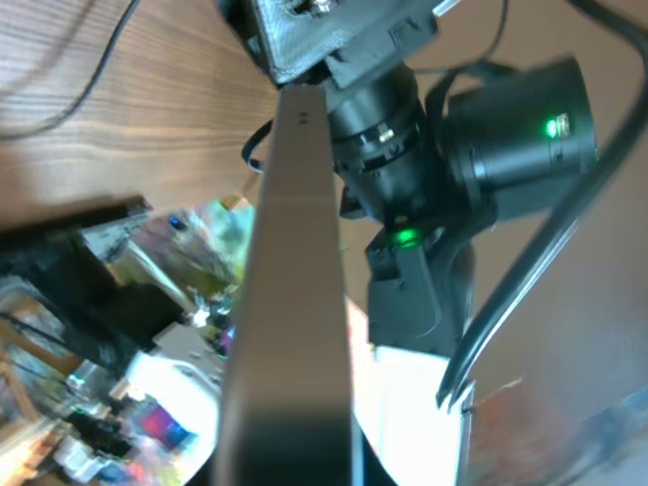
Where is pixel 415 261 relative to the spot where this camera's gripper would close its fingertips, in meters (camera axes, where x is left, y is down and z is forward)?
(-0.055, -0.024, 0.141)

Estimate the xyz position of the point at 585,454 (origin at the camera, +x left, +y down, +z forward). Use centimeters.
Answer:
(-154.6, 125.5, 266.4)

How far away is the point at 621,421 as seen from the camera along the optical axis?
263.3 cm

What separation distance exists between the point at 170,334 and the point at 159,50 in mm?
248

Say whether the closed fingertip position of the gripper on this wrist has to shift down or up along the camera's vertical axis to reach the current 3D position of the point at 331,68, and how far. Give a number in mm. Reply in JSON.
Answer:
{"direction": "up", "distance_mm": 102}

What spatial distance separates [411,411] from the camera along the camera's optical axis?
292 millimetres

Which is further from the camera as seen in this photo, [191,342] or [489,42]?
[489,42]

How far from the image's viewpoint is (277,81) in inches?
5.76

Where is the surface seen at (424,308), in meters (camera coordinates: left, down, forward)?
(-0.055, 0.036, 0.244)

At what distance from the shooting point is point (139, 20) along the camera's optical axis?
29.8 centimetres

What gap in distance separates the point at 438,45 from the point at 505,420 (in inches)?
100.25

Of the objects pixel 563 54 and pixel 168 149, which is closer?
pixel 168 149

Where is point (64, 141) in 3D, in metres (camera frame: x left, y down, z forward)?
(0.207, -0.081, 0.334)

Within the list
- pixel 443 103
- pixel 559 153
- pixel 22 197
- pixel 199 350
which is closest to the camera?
pixel 559 153

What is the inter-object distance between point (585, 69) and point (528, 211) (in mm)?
648

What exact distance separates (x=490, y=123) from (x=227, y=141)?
45.6 cm

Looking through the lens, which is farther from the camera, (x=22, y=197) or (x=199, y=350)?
(x=199, y=350)

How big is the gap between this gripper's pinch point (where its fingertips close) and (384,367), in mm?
199

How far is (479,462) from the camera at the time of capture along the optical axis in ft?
9.257

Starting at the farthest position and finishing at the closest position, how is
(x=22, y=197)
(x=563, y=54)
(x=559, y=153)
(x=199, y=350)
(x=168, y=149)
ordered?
(x=563, y=54) > (x=168, y=149) > (x=199, y=350) > (x=22, y=197) > (x=559, y=153)

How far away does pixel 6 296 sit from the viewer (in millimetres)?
388

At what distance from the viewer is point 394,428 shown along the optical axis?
0.996 feet

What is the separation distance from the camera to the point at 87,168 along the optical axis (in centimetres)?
39.0

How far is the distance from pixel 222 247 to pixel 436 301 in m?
2.406

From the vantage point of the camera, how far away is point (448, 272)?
0.798ft

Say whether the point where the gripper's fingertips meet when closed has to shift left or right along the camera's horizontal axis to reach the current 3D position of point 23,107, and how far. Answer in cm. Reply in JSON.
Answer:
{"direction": "left", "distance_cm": 19.1}

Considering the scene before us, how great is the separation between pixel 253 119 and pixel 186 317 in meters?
0.316
